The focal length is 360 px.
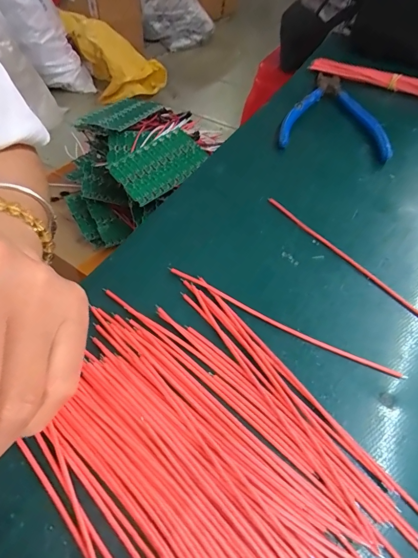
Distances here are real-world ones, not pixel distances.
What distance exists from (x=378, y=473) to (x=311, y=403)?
1.56 inches

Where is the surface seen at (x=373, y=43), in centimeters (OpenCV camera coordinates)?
(20.1, -28.8, 44.1)

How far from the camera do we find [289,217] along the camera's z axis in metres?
0.265

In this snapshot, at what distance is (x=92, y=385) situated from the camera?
6.97 inches

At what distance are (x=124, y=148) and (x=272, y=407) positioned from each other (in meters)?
0.537

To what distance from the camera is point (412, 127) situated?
0.366 meters

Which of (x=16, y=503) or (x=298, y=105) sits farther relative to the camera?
(x=298, y=105)

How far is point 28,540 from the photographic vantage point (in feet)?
0.470

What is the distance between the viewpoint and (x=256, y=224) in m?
0.275

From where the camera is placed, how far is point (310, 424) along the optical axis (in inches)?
6.83

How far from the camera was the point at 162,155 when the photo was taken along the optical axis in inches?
22.17

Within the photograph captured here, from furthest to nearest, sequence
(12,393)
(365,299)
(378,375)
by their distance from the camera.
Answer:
(365,299) → (378,375) → (12,393)

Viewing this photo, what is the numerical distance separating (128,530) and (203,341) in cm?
9.0

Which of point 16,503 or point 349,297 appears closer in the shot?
point 16,503

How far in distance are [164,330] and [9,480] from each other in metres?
0.095

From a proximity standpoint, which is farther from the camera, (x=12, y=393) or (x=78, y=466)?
(x=78, y=466)

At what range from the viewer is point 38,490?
0.500ft

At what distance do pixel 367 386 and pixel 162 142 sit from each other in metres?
0.501

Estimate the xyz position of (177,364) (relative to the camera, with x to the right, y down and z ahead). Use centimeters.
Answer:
(-1.6, 4.5, 18.8)

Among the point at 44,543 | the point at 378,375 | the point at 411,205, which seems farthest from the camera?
the point at 411,205

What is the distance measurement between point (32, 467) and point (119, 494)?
0.041m

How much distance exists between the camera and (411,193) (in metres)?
0.289

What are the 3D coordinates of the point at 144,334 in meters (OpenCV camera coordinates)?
(-0.035, 0.030, 0.198)
